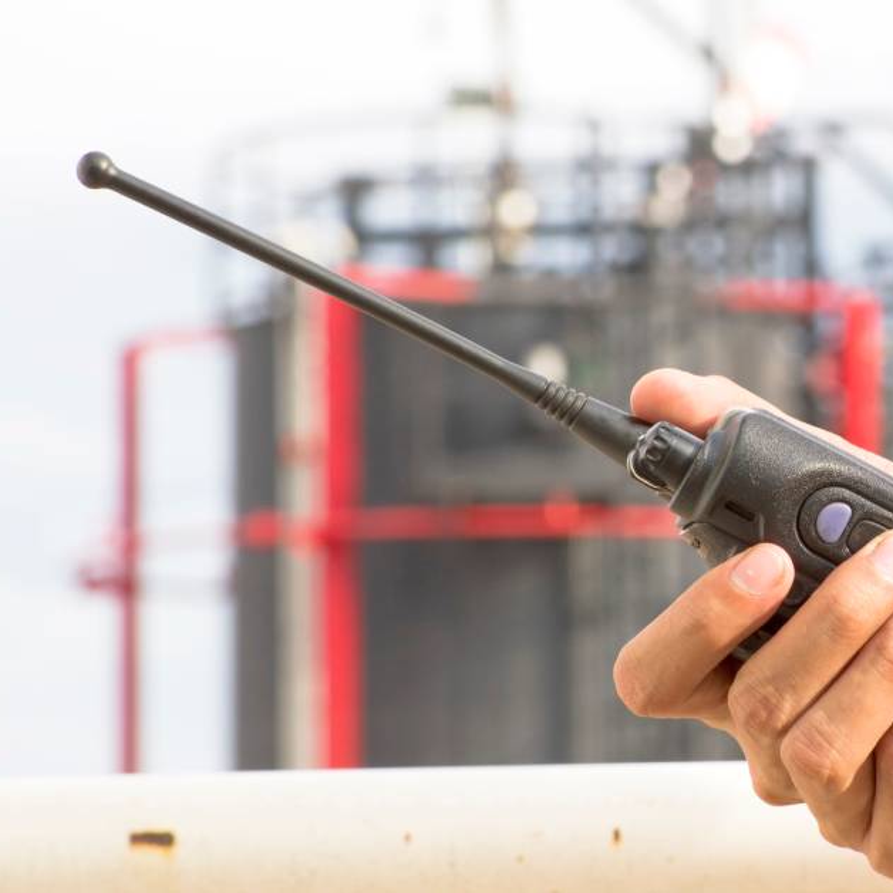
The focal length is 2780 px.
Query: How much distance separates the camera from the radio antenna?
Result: 59.8cm.
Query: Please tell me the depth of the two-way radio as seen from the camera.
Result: 61.3cm.
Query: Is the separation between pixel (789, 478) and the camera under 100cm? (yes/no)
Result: Yes.
